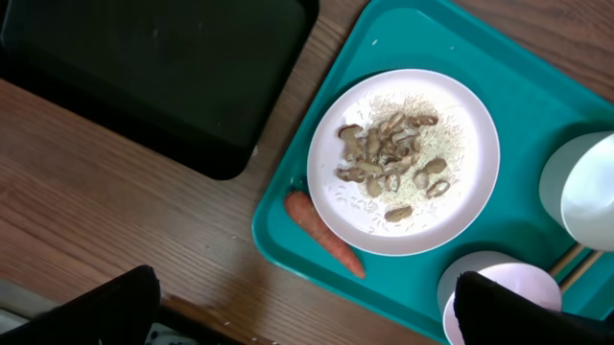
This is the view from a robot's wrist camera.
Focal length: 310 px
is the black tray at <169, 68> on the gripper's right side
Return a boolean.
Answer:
false
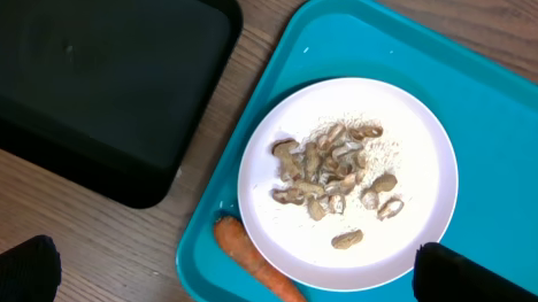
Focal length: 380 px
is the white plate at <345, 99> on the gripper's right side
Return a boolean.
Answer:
true
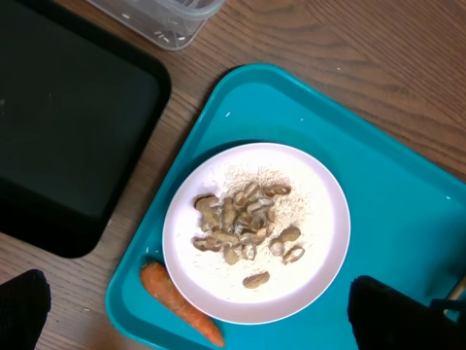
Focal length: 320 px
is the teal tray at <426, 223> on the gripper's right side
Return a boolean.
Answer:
true
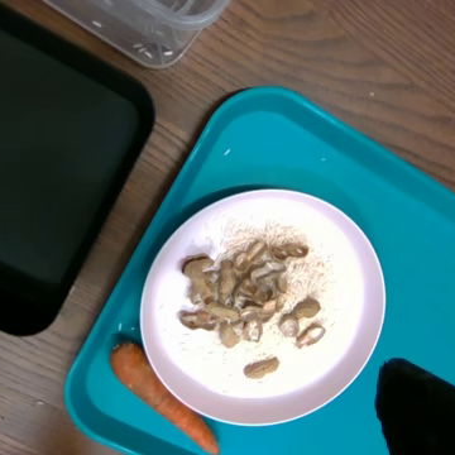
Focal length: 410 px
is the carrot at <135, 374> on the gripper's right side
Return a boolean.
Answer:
false
